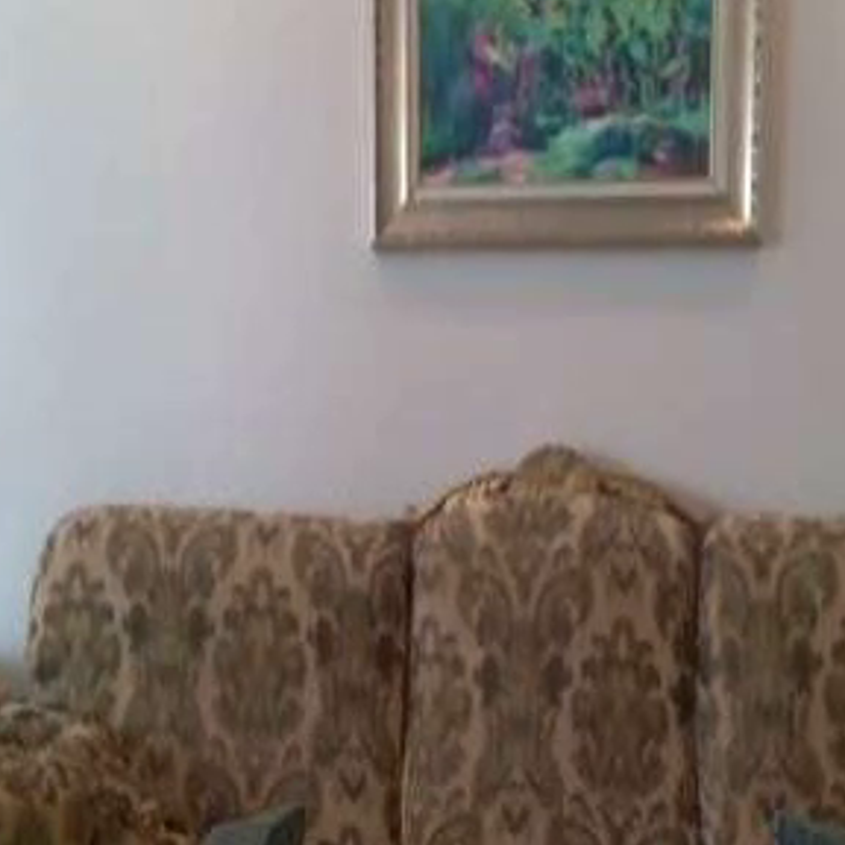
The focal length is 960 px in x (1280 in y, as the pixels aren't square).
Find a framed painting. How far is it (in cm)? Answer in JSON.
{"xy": [564, 30], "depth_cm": 197.8}
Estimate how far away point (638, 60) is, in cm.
196.4
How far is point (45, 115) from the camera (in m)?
2.13
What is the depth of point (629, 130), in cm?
197.7
